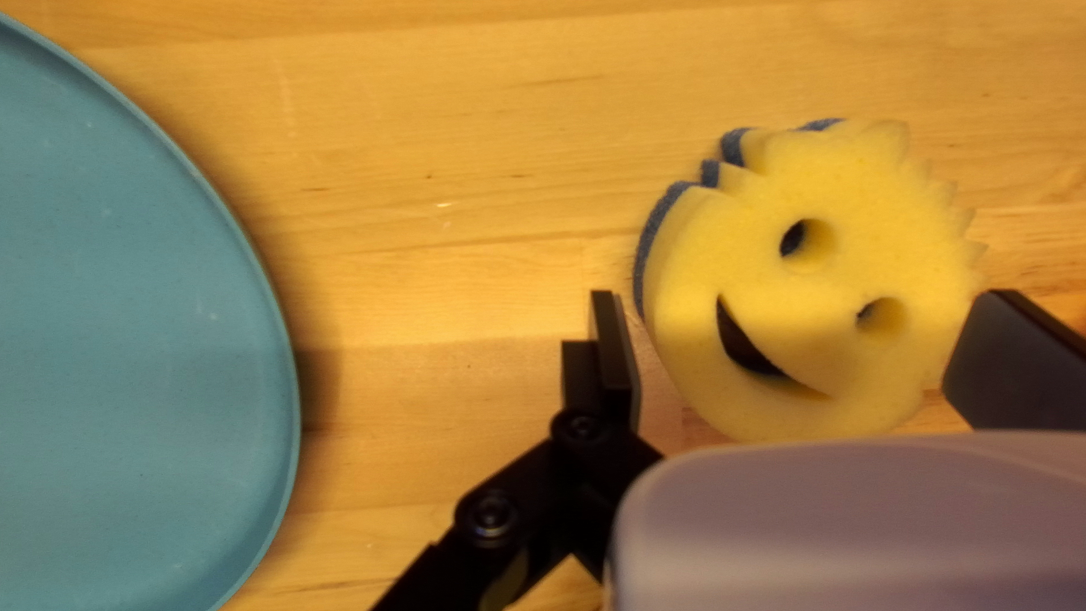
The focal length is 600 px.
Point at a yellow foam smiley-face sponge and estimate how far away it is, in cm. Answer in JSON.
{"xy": [841, 180], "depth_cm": 17.0}
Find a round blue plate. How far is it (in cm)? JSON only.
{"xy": [136, 327], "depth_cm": 21.4}
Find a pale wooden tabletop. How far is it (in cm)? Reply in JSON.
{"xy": [441, 125], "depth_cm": 19.9}
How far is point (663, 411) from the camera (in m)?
0.235
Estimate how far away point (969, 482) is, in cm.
7.2
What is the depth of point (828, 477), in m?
0.073
